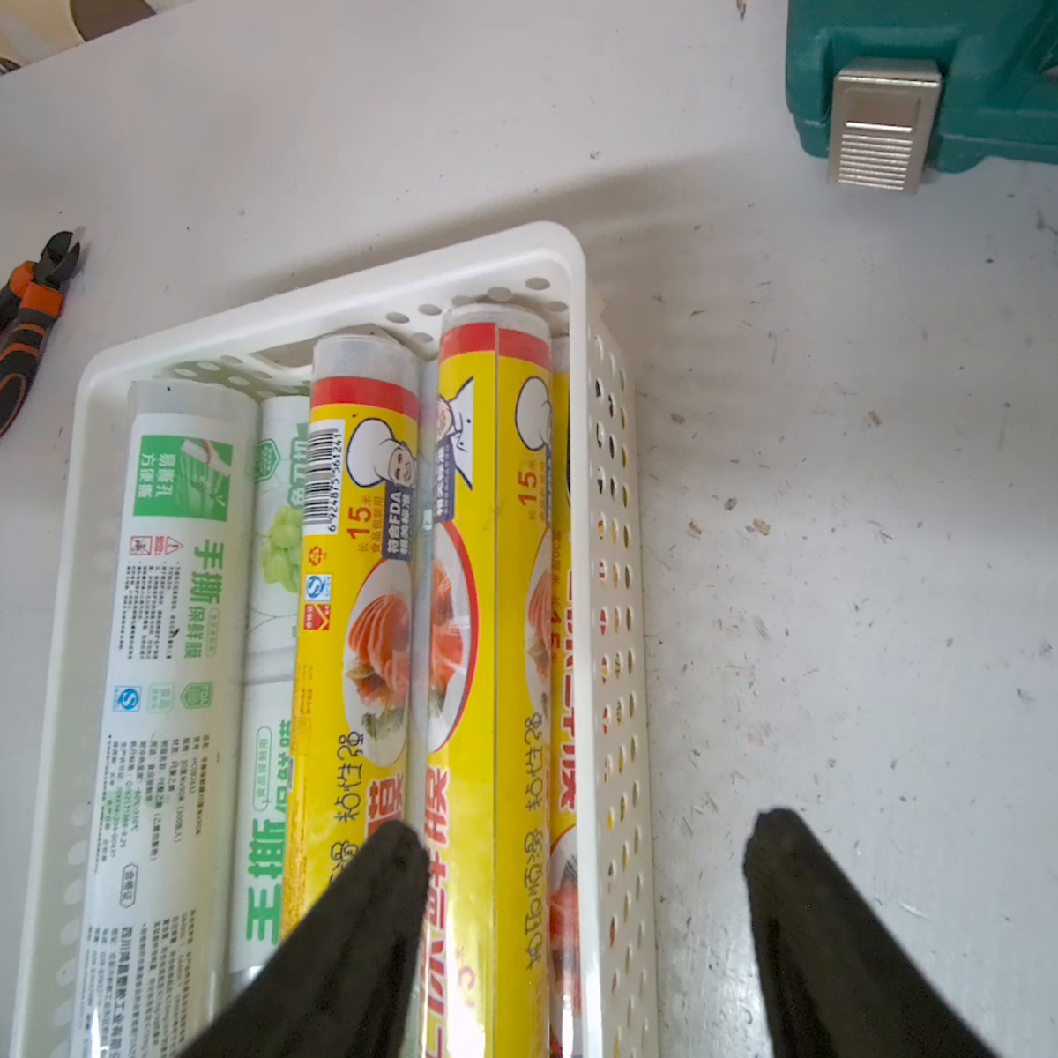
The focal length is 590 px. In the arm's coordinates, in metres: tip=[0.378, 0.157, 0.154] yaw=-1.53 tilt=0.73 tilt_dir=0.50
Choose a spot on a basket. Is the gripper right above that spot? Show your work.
Basket: at (523, 266)
Going straight down, the gripper lands at: (712, 728)
Offset right in the image: about -0.042 m
Offset up in the image: about 0.142 m
Image right, in the arm's axes = (cos(yaw), sin(yaw)) = (cos(-1.53), sin(-1.53)) = (0.041, -0.999)
Image up, in the arm's axes = (-sin(yaw), cos(yaw)) = (0.999, 0.041)
Move = offset right * image right + offset up * image up = -0.042 * (0.041, -0.999) + 0.142 * (0.999, 0.041) = (0.140, 0.048) m
Target = tip + move = (0.378, 0.157) + (0.140, 0.048) = (0.518, 0.205) m
Length of the move = sqrt(0.140^2 + 0.048^2) = 0.148 m
Lined up (within 0.02 m)? 0.148 >= 0.02, so no
